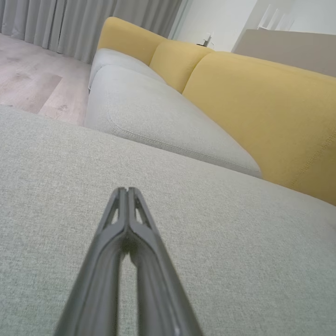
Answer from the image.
depth to the point at column 89, row 170: 268 millimetres.
the point at column 223, row 75 range from camera: 1283 millimetres.
straight-line distance the point at column 240, row 92 to the point at column 10, row 162: 1068 millimetres.
the point at column 262, row 221 depth value: 348 millimetres.
the point at column 187, row 105 depth estimate: 1149 millimetres.
greater camera distance (the point at column 10, row 162, the point at column 240, row 92): The point at column 240, row 92.
range to the point at column 120, row 131: 594 millimetres.
